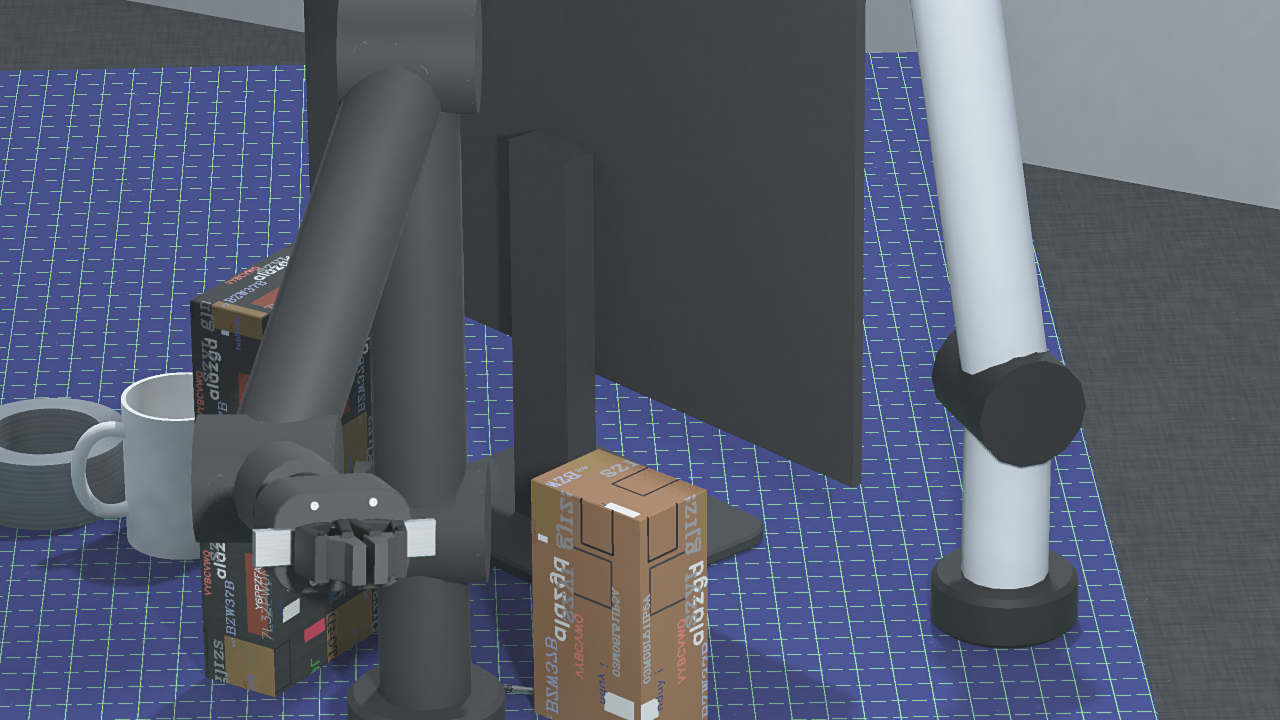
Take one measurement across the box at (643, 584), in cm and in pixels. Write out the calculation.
Actual size ≈ 11.0 cm
Edges: (533, 585), (706, 584)
Apparent size = √((706 − 533)² + (585 − 584)²) = 173 px
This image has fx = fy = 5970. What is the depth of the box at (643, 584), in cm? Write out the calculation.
Distance from the camera = focal length × actual size / apparent size = 5970 × 11.0 / 173 = 379.6 cm
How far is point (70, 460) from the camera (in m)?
4.021
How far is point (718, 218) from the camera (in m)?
3.825
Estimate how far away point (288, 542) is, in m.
3.301
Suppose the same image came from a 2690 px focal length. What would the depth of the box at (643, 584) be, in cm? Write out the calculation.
Distance from the camera = focal length × actual size / apparent size = 2690 × 11.0 / 173 = 171.0 cm
